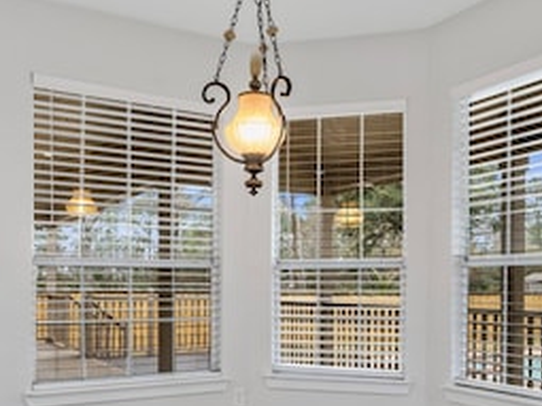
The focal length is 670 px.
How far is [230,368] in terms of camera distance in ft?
14.2

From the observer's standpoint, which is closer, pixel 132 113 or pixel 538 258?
pixel 538 258

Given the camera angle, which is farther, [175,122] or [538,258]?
[175,122]

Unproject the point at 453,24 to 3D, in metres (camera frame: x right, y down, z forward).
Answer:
(1.11, -1.06, 4.22)

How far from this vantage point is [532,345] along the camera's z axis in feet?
11.7

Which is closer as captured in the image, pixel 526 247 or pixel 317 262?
pixel 526 247

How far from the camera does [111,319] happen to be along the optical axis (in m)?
4.02

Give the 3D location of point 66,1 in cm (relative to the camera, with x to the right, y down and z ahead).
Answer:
(-117, -113, 399)

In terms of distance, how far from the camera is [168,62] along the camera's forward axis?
14.2 feet

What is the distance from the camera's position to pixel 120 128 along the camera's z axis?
13.6ft

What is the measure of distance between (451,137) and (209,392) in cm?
221

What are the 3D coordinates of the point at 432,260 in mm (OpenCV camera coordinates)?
(1016, 372, 4194)

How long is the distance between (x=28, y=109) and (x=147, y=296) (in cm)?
129

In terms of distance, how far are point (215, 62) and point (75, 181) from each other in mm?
1224

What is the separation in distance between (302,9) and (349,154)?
95 centimetres

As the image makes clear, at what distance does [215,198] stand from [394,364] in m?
1.59

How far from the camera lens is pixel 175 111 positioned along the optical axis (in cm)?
436

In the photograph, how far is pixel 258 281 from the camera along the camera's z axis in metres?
4.42

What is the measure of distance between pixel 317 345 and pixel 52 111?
218 cm

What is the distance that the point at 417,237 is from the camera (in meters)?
4.26

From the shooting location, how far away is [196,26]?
4331 mm
